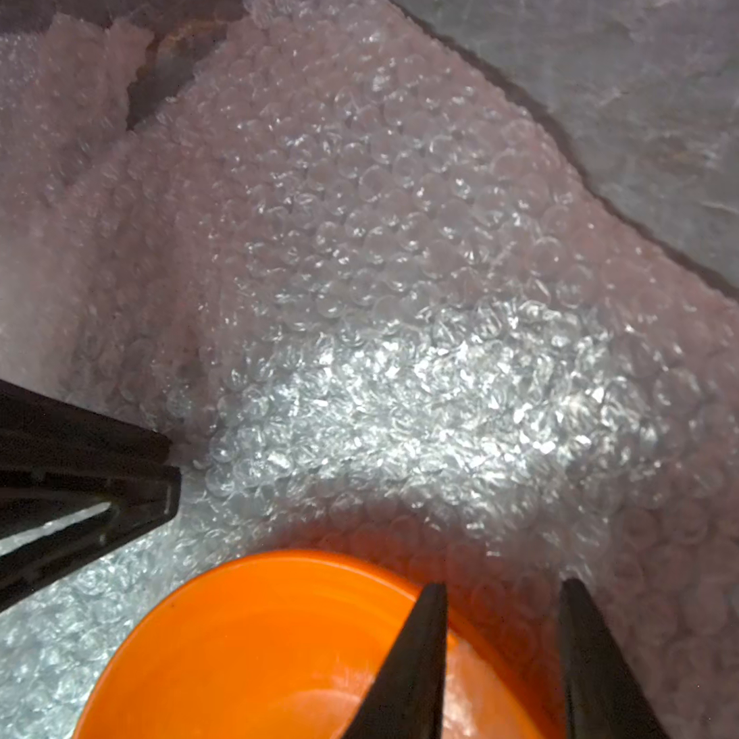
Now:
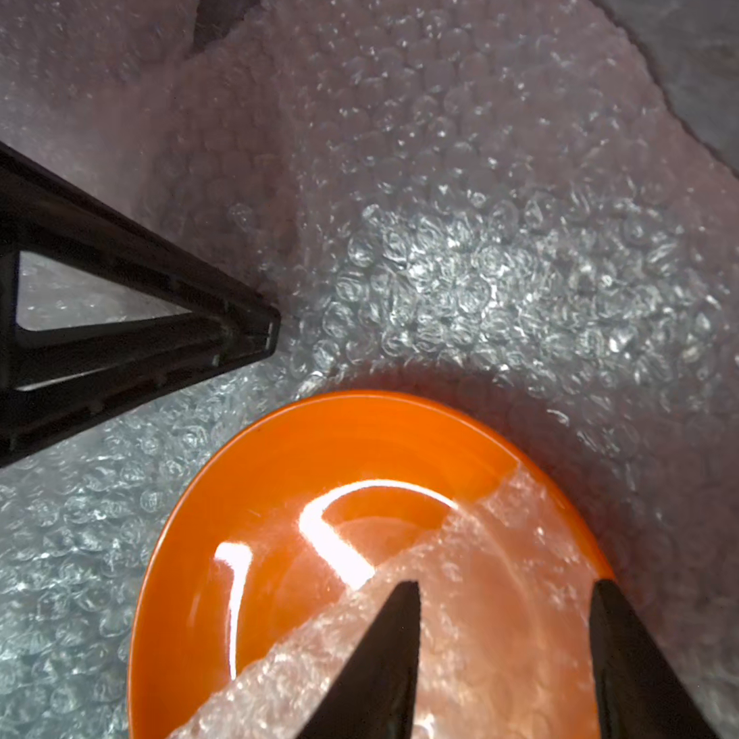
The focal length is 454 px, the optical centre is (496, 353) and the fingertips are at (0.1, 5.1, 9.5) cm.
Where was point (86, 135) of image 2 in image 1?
[10, 267]
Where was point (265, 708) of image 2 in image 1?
out of view
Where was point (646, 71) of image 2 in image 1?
[558, 156]
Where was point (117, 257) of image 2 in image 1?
out of view
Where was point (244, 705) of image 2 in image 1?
out of view
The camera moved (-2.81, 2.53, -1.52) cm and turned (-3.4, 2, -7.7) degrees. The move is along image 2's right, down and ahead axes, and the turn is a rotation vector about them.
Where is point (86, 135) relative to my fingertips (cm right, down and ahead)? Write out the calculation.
Match in image 1: (10, 267)
Lens distortion: small
With the camera's turn undone = (10, 267) rotated by (3.4, -2, 7.7) degrees = (-16, 165)
Shift in x = -16 - 86 = -102 px
Pixels from centre = -16 - 496 = -512 px
Depth = (focal length × move right - pixels from centre × move ahead) / shift = (454 × (-2.81) - (-512) × (-1.52)) / (-102) = (-1275.74 - 778.24) / (-102) = -2053.98 / (-102) = 20.1 cm
Right of the camera ≈ -18.3 cm
Down from the camera ≈ -9.1 cm
From the fingertips = (right, down, depth) - fingertips = (-18.3, -9.1, 20.1) - (0.1, 5.1, 9.5) = (-18.4, -14.2, 10.6) cm
Between the fingers? no
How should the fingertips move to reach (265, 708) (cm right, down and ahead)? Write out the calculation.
Match in image 1: out of view, so can't triangulate
Depth ≈ 13.2 cm
Right of the camera ≈ -6.7 cm
Down from the camera ≈ 9.7 cm
From the fingertips = (right, down, depth) - fingertips = (-6.7, 9.7, 13.2) - (0.1, 5.1, 9.5) = (-6.8, 4.6, 3.7) cm
Between the fingers? no
